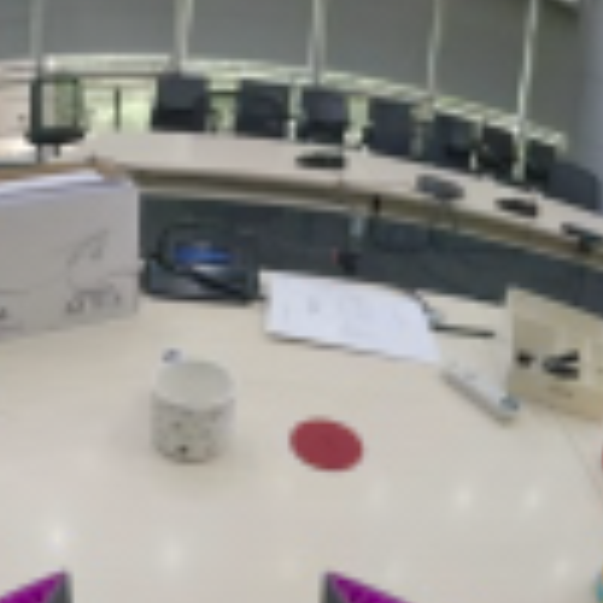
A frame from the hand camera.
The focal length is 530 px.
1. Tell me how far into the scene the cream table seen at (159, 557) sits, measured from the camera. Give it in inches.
16.9 inches
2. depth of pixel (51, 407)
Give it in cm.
59.2 centimeters
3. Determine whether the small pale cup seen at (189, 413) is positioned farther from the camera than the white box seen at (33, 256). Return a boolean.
false
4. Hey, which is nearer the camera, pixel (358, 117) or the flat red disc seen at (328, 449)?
the flat red disc seen at (328, 449)
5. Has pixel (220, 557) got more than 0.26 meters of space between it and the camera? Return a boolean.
true
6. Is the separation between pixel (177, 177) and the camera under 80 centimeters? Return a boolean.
false
